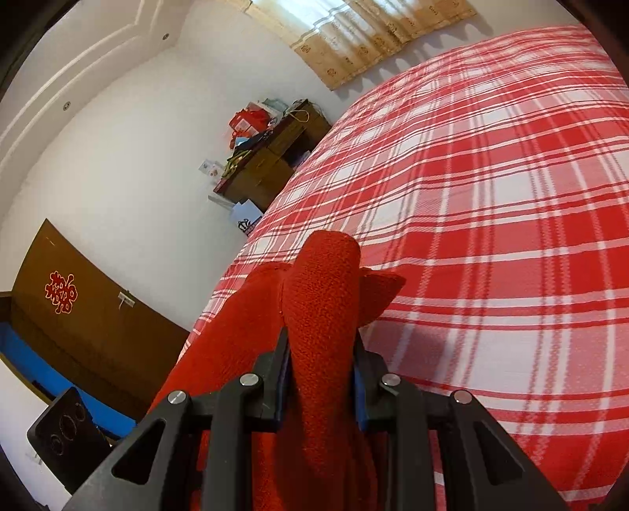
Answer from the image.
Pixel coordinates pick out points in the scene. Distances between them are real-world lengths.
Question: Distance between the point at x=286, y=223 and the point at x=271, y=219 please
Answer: ~11.5 centimeters

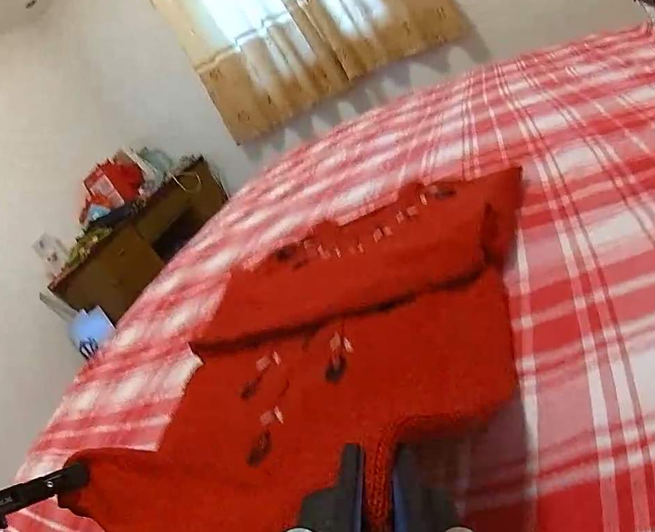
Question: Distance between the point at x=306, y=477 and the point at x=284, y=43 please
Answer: ~237.6 centimeters

